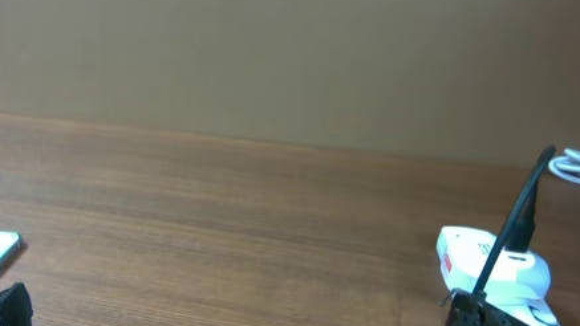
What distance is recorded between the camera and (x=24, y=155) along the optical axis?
1.746 ft

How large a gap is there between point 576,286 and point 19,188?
572mm

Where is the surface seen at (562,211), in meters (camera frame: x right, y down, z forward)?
(0.312, 0.056, 0.536)

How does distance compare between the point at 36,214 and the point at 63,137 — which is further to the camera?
the point at 63,137

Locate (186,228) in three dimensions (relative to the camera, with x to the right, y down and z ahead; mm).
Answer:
(-106, 67, 430)

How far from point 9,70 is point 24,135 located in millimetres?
122

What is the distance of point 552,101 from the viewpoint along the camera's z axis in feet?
1.953

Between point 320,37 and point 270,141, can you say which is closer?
point 320,37

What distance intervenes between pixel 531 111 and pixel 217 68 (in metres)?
0.425

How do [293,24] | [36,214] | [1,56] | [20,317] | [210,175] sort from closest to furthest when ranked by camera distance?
[20,317]
[36,214]
[210,175]
[293,24]
[1,56]

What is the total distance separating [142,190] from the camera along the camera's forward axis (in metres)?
0.487

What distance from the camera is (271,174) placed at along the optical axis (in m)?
0.551

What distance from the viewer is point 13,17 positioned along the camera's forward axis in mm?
584

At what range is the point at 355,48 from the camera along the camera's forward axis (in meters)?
0.579

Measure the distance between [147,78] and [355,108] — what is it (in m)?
0.303

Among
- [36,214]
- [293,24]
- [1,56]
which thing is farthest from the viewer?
[1,56]

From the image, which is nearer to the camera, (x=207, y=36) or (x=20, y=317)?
(x=20, y=317)

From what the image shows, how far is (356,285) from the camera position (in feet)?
1.258

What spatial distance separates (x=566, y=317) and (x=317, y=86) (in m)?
0.374

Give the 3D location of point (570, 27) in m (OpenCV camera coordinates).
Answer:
(0.335, -0.164, 0.554)

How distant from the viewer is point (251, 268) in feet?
1.270

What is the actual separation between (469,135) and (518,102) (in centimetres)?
7.2

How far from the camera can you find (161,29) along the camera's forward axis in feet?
1.907
